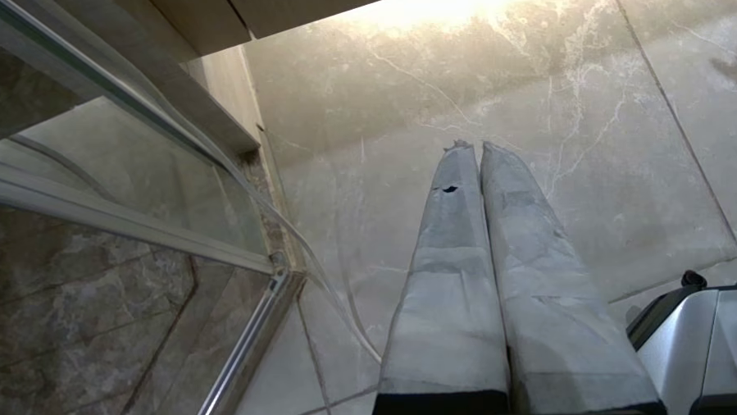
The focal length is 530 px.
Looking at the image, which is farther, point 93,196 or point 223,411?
point 223,411

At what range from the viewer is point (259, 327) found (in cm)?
66.7

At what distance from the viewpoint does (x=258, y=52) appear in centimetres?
79.3

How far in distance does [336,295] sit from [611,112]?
0.453 meters

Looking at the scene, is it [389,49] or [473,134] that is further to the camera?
[389,49]

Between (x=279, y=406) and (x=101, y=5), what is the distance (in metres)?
0.485

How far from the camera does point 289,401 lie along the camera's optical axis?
67.5 centimetres

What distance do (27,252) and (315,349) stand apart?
0.396m

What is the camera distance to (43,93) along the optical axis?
0.342 m

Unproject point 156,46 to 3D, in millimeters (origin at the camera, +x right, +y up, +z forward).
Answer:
(-172, 132, 450)

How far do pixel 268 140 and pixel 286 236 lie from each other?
0.483 ft

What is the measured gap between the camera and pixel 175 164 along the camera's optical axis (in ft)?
1.648

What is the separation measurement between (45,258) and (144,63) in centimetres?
40.5

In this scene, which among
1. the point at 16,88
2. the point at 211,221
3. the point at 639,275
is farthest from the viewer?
the point at 639,275

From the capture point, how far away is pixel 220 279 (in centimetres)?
69.6

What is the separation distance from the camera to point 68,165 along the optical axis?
33.6cm

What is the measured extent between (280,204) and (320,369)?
0.216 metres

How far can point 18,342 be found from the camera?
0.712 m

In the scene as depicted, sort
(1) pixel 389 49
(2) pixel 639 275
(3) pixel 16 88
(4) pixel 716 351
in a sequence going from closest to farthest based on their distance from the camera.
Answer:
(3) pixel 16 88
(4) pixel 716 351
(2) pixel 639 275
(1) pixel 389 49

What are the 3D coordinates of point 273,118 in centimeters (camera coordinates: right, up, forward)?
(-13.4, 12.7, 77.0)

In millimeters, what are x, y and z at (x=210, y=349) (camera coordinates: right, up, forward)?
(-189, -171, 674)

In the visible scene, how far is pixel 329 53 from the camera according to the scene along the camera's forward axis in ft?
2.566

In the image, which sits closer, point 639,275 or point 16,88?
point 16,88
